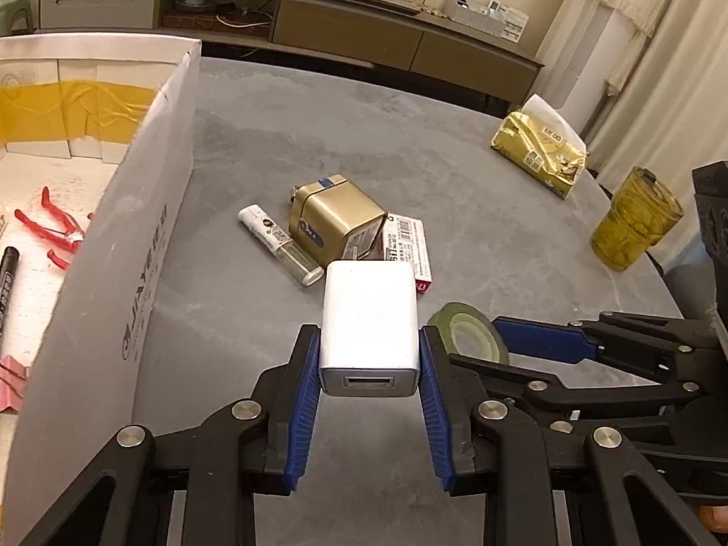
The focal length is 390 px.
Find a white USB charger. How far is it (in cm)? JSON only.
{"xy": [369, 322], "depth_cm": 11.5}
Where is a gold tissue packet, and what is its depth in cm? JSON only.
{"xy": [542, 149], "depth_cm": 49.3}
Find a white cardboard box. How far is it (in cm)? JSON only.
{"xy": [117, 250], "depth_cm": 13.4}
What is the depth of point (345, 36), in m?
1.36
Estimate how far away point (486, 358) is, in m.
0.18
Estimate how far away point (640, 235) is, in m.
0.38
